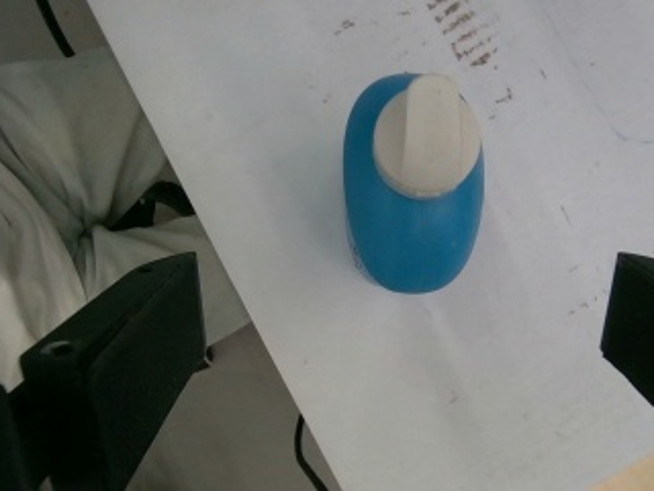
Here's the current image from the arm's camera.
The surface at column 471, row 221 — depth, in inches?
Its depth is about 6.3 inches.
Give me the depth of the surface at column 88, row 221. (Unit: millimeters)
Depth: 503 millimeters.
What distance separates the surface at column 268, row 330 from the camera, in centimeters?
32.3 centimeters, roughly.
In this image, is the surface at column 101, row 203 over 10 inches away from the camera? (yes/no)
yes
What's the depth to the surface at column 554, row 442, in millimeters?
Estimated at 305 millimeters.
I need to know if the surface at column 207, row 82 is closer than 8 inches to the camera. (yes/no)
no
